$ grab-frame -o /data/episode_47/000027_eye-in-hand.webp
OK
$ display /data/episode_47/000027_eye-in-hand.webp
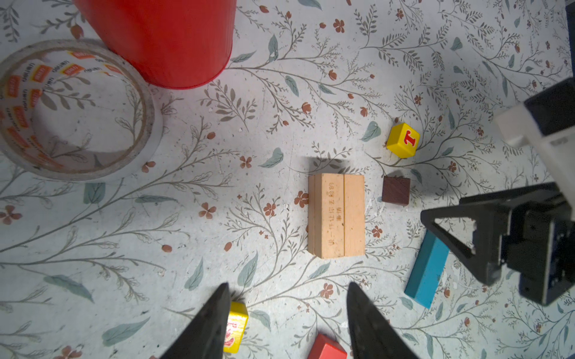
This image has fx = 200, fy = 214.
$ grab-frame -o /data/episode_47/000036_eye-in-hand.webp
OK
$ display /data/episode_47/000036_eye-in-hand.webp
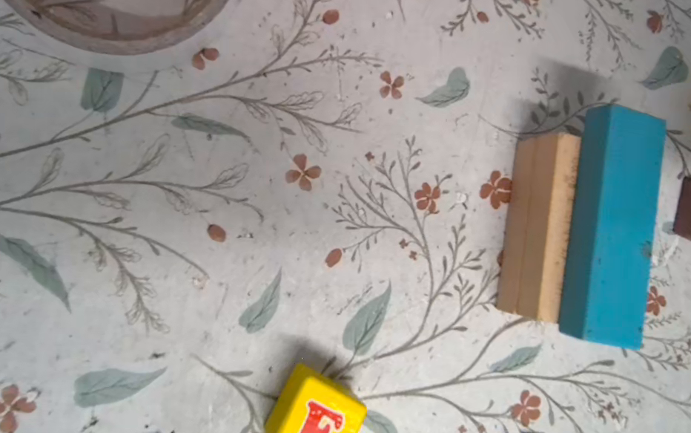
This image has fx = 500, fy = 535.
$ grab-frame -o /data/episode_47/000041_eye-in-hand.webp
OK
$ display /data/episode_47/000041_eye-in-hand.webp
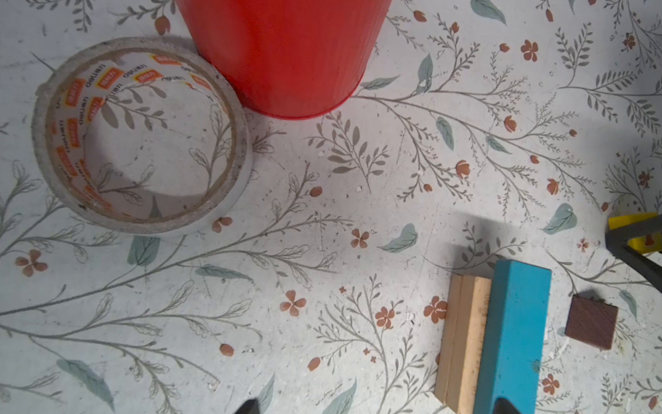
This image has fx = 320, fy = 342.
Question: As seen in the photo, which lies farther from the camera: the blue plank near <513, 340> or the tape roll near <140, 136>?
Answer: tape roll

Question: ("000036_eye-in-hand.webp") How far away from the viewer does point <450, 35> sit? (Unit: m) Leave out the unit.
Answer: 0.23

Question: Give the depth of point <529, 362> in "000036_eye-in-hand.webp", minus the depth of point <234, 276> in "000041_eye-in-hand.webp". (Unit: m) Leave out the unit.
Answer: 0.05

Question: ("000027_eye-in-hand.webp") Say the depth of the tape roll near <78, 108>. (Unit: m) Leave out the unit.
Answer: 0.16

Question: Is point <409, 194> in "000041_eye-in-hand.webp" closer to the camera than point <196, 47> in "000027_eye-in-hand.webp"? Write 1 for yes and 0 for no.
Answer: 0

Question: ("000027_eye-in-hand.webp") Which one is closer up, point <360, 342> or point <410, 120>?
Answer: point <360, 342>

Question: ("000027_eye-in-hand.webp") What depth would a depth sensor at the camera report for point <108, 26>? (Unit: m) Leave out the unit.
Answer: 0.12

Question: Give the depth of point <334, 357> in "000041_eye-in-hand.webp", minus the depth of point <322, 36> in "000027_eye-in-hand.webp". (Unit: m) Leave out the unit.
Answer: -0.05

